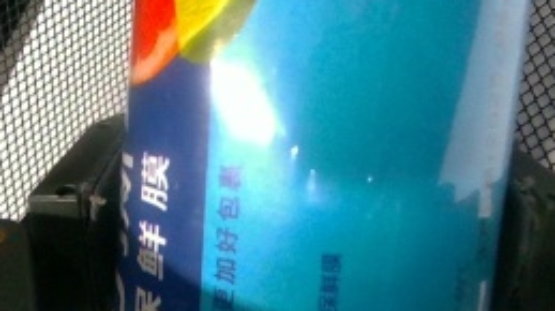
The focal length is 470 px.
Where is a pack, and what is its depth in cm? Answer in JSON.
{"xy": [365, 138], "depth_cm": 5.5}
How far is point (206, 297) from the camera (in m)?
0.060
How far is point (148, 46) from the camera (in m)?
0.063
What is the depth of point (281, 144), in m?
0.056
